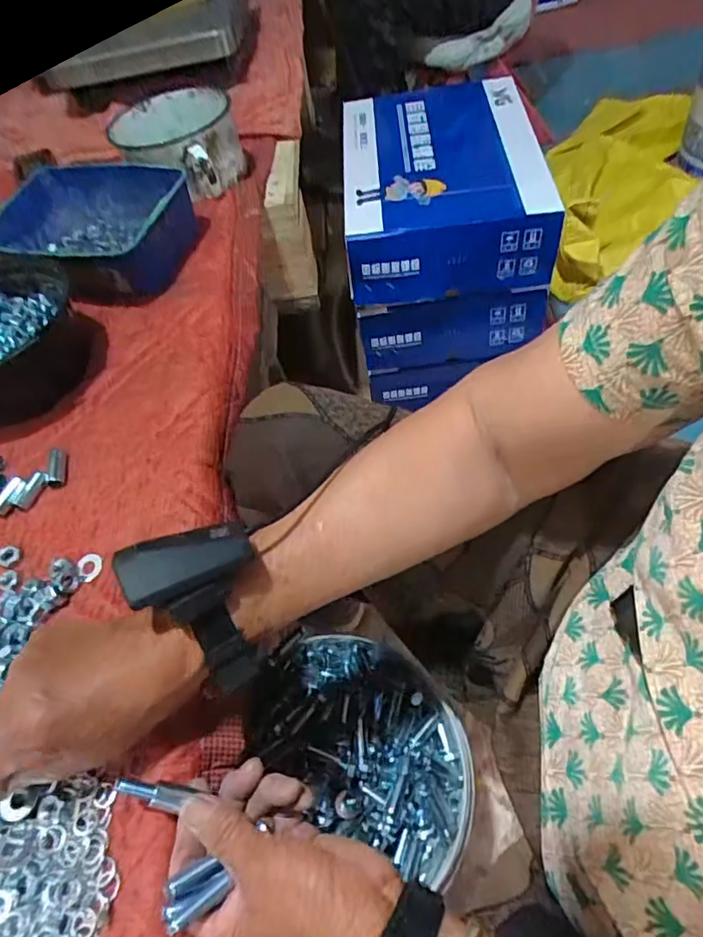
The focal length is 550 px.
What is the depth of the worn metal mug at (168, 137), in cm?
66.0
